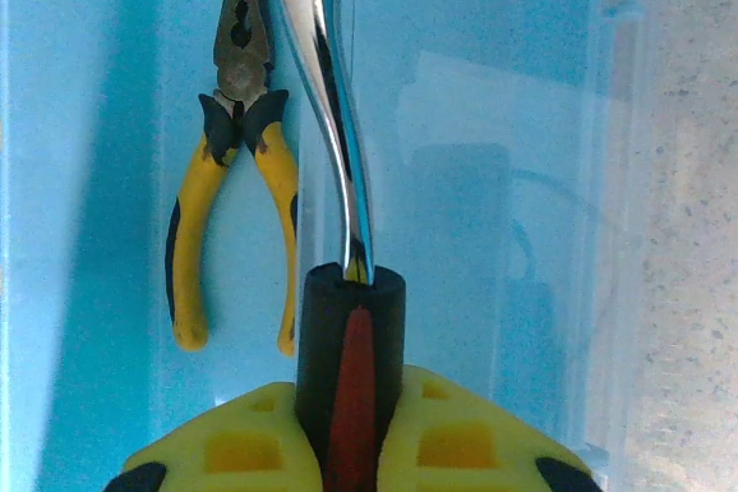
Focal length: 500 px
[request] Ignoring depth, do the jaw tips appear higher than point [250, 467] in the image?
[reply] Yes.
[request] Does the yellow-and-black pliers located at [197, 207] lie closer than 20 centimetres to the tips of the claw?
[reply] Yes.
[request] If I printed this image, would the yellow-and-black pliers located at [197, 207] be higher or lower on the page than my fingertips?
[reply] Higher.
